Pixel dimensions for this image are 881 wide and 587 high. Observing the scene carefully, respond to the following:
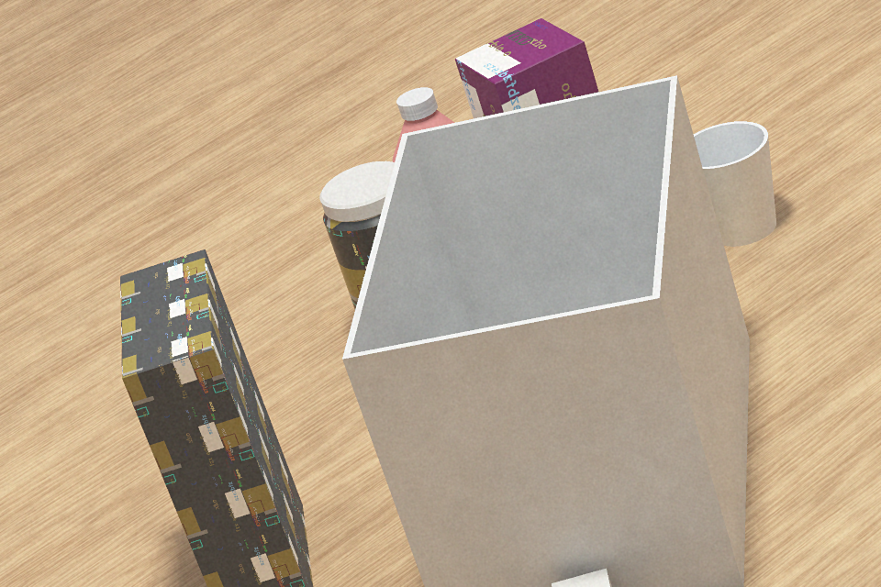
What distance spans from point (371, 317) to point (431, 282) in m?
0.18

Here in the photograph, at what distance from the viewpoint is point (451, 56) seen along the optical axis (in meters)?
2.55

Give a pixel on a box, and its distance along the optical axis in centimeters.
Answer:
[210,427], 172.7 centimeters

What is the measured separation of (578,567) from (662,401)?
138 mm

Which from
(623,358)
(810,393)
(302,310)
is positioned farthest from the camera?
(302,310)

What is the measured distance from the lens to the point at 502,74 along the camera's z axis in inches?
78.06

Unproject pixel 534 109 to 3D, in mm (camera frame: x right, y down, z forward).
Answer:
(66, -129, 1868)

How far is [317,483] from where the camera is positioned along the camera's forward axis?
6.401 ft

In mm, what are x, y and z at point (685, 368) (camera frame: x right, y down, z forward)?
(150, 46, 1638)

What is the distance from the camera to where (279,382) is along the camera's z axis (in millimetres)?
2097

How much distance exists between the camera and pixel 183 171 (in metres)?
2.50

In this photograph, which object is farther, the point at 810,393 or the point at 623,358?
the point at 810,393

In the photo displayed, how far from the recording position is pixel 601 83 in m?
2.40

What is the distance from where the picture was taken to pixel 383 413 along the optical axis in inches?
65.21

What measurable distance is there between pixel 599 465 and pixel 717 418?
0.11 meters

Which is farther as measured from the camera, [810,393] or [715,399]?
[810,393]

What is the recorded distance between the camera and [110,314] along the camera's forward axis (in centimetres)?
228.5

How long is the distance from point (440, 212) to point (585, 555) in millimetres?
330
